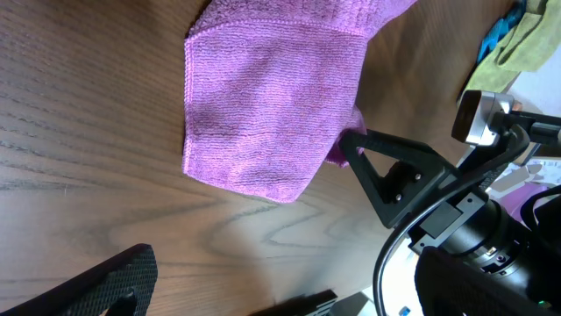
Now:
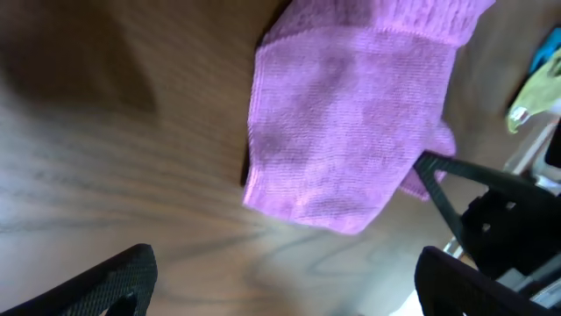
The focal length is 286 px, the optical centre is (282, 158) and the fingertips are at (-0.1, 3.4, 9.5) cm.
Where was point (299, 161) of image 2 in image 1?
[230, 136]
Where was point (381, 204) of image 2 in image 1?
[310, 176]
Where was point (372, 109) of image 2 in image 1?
[299, 92]
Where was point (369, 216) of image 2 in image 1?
[300, 186]
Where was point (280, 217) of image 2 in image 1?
[218, 185]
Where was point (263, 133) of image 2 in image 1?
[198, 112]
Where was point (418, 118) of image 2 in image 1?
[338, 100]
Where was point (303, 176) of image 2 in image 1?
[235, 149]
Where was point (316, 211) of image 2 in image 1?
[249, 180]
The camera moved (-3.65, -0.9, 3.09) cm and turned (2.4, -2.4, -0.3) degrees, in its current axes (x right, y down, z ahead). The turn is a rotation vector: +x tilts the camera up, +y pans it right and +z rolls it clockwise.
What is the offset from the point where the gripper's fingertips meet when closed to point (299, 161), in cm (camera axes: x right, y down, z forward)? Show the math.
In image 1: (230, 136)
Lens distortion: small
Without the rotation = (230, 136) rotated by (-2.4, 2.4, 0.3) degrees = (242, 148)
Shift in x = 242 - 299 = -57 px
Pixels from centre = 242 - 282 = -40 px
Depth = (focal length * move right - pixels from centre * move ahead) / shift = (286 * (-3.65) - (-40) * 3.09) / (-57) = (-1043.9 - (-123.6)) / (-57) = -920.3 / (-57) = 16.1 cm
Right of the camera = (x - centre x) * depth / focal length = (299 - 282) * 16.1 / 286 = 1.0 cm
Down from the camera = (y - centre y) * depth / focal length = (161 - 158) * 16.1 / 286 = 0.2 cm
From the fingertips = (right, down, depth) - fingertips = (1.0, 0.2, 16.1) - (-0.1, 3.4, 9.5) = (1.1, -3.2, 6.6) cm
Between the fingers? no
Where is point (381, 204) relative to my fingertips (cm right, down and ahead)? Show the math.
In image 1: (310, 176)
Lens distortion: small
Without the rotation = (310, 176) rotated by (-2.4, 2.4, 0.3) degrees = (322, 188)
Shift in x = 322 - 381 = -59 px
Pixels from centre = 322 - 282 = 40 px
Depth = (focal length * move right - pixels from centre * move ahead) / shift = (286 * (-3.65) - 40 * 3.09) / (-59) = (-1043.9 - 123.6) / (-59) = -1167.5 / (-59) = 19.8 cm
Right of the camera = (x - centre x) * depth / focal length = (381 - 282) * 19.8 / 286 = 6.9 cm
Down from the camera = (y - centre y) * depth / focal length = (204 - 158) * 19.8 / 286 = 3.2 cm
From the fingertips = (right, down, depth) - fingertips = (6.9, 3.2, 19.8) - (-0.1, 3.4, 9.5) = (7.0, -0.2, 10.3) cm
Between the fingers? no
